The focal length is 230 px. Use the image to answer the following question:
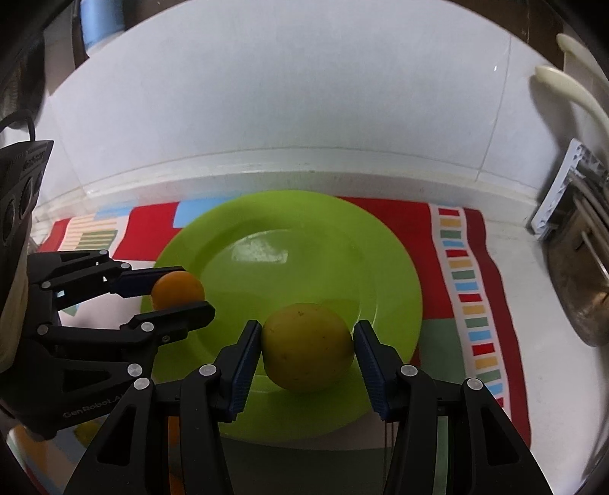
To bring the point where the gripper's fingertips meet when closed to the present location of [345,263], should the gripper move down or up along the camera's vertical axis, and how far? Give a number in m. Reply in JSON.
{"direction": "up", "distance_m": 0.035}

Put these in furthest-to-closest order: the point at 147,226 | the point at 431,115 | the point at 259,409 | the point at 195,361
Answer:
the point at 147,226
the point at 431,115
the point at 195,361
the point at 259,409

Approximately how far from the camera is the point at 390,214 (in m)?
0.222

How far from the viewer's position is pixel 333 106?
182 mm

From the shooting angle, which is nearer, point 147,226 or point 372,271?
point 372,271

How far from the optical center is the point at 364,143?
0.209 meters

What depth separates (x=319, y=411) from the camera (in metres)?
0.113

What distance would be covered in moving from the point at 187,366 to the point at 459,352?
198 mm

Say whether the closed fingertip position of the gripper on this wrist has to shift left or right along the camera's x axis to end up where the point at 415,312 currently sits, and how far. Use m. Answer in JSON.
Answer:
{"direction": "right", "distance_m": 0.073}

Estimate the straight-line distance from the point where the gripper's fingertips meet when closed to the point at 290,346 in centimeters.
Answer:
2.9

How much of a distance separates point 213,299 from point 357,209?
0.493 ft

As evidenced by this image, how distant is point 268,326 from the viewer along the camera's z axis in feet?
0.368

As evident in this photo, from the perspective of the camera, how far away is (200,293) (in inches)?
5.47

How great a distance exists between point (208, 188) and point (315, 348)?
0.218 meters

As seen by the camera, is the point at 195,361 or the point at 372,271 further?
the point at 372,271

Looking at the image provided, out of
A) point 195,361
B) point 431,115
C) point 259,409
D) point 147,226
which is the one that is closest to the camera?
point 259,409

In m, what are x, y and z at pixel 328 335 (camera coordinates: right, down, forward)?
(0.009, 0.034, 0.105)

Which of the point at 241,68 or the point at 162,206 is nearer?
the point at 241,68

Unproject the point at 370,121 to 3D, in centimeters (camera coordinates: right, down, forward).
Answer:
(6.0, -13.4, 19.0)

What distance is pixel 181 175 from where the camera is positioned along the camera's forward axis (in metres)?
0.233

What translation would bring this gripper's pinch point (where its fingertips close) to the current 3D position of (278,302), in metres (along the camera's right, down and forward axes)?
(-0.023, -0.006, 0.043)

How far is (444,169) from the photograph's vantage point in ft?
0.705

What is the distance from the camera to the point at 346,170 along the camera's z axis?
0.222m

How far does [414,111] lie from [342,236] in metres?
0.144

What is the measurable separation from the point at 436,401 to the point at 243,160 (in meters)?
0.255

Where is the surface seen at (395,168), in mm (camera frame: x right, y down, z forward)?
(92, -97, 220)

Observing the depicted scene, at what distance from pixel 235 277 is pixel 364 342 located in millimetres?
126
